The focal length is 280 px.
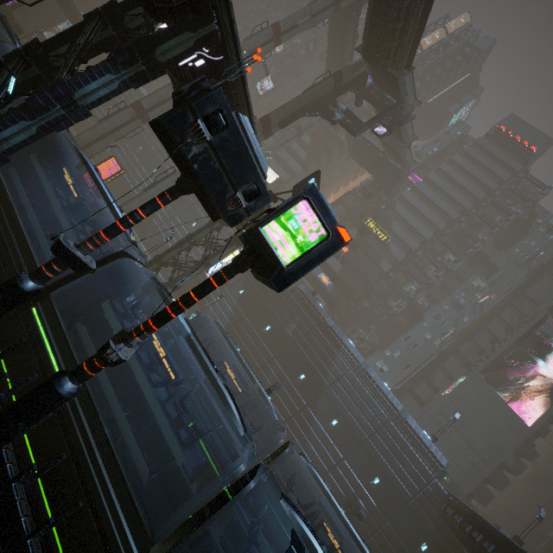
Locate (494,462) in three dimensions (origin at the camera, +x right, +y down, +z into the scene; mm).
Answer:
(27740, 23676, 35156)

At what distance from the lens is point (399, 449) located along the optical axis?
27.2 m

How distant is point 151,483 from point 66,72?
1348 cm

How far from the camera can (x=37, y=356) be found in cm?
863

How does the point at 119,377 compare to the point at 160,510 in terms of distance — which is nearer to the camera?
the point at 160,510

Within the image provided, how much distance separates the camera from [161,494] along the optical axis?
29.9 feet

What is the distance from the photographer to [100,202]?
1350cm

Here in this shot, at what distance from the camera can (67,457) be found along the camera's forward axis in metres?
7.59

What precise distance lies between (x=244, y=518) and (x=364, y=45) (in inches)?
1338

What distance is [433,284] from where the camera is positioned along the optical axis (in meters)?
45.1

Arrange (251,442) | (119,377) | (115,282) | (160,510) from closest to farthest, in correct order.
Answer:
(160,510) → (119,377) → (115,282) → (251,442)

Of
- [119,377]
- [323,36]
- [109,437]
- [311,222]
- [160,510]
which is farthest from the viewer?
[323,36]

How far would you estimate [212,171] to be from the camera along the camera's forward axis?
598cm

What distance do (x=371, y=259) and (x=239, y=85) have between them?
124ft

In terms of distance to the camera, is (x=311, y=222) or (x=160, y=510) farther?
(x=160, y=510)

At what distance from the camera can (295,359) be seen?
3122 cm

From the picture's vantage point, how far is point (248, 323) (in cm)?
3288

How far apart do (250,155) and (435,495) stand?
111 ft

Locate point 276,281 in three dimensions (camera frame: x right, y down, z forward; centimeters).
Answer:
(1, 8, 438)

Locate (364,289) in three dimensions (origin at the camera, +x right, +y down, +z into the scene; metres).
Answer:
(14.54, 2.22, 45.84)

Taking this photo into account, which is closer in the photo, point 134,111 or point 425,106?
point 134,111

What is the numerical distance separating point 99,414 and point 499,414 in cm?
4757

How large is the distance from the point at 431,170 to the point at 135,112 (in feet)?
164
